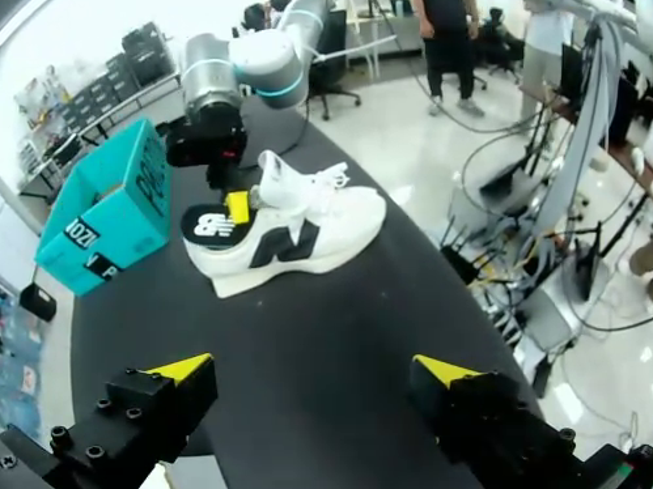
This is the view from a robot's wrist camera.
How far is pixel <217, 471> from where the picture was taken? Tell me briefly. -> The range from the camera to pixel <217, 471> is 23.1 centimeters.
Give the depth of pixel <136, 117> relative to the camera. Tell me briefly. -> The estimated depth of pixel <136, 117> from the camera is 238.0 centimeters.
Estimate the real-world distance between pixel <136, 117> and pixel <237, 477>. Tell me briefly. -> The estimated distance from pixel <237, 477> to pixel <136, 117> is 346.5 centimeters.
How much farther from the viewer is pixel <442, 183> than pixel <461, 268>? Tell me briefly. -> The distance from the camera to pixel <442, 183> exceeds that to pixel <461, 268> by 51.9 centimeters.
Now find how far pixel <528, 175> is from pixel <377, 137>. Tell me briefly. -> The straight-line distance between pixel <377, 137> and pixel <528, 175> is 116.2 centimeters.
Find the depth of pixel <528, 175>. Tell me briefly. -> The distance between the lens and pixel <528, 175> is 105.5 centimeters.
